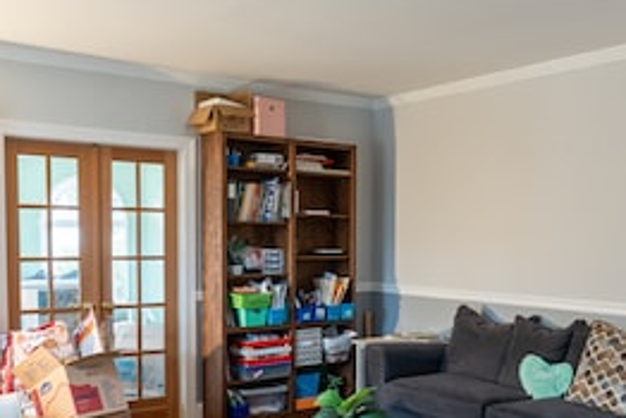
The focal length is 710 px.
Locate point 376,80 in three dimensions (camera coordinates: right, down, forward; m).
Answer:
(0.44, -0.87, 5.03)

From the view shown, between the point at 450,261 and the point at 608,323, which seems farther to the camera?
the point at 450,261

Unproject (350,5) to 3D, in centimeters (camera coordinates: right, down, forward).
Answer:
(17, -93, 341)

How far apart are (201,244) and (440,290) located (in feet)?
5.78

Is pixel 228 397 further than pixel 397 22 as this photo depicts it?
Yes

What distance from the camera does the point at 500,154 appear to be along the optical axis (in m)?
4.79

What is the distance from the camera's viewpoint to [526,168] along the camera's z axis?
15.2 ft

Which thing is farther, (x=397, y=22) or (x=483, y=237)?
(x=483, y=237)

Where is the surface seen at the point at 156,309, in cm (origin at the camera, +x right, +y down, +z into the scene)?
(-105, 69, 476)

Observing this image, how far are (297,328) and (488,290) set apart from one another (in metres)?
1.36

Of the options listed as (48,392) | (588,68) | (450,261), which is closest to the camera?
(48,392)

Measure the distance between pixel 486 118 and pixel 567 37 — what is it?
1.05 metres

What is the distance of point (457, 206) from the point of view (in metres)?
5.08

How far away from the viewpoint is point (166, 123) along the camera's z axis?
4.76 metres

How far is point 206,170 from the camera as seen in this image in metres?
4.81

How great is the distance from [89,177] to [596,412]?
326 cm

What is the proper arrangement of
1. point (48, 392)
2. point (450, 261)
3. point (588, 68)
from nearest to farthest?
point (48, 392), point (588, 68), point (450, 261)

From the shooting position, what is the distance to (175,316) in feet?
15.7

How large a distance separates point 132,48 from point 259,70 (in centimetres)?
87

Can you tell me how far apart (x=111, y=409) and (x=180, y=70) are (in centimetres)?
224

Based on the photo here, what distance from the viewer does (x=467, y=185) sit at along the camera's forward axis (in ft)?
16.5

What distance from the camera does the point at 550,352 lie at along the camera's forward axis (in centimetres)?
401

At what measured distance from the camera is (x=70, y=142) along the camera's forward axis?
447cm
